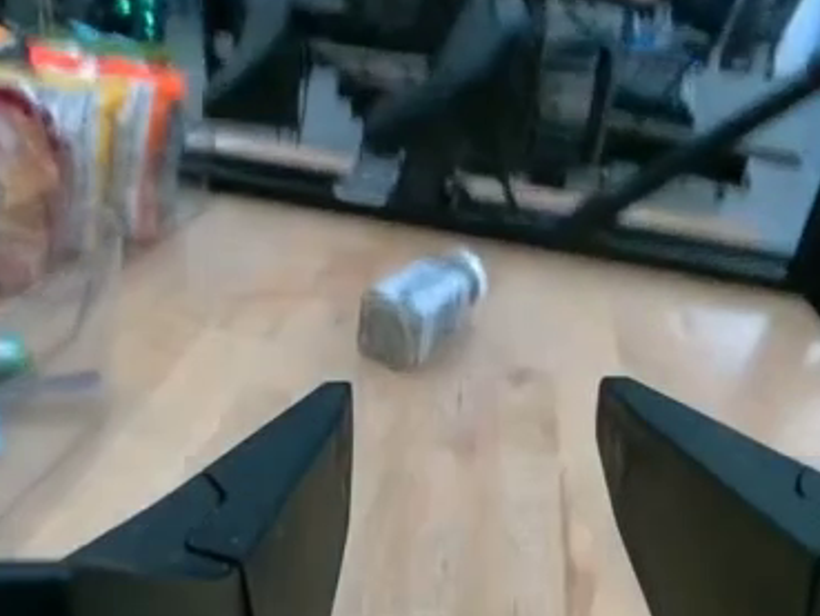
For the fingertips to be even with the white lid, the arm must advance 40 centimetres.
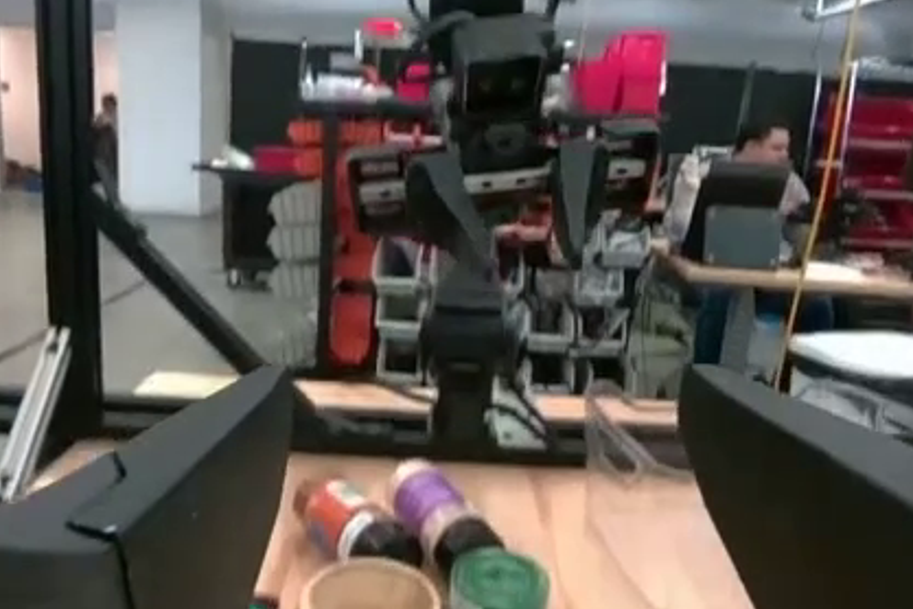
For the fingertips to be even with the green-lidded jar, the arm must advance 15 centimetres.
